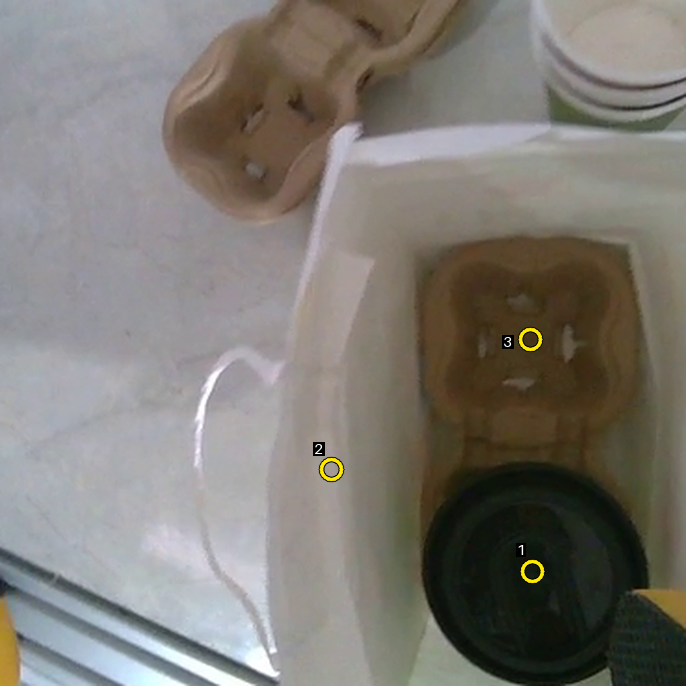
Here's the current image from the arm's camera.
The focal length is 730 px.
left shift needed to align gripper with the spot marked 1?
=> No
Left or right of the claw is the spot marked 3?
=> I'm going with right.
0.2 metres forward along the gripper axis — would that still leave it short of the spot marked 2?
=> No
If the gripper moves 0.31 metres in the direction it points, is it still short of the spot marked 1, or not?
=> No
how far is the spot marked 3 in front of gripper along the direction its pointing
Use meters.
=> The spot marked 3: 0.299 metres.
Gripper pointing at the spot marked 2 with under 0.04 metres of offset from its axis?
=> No
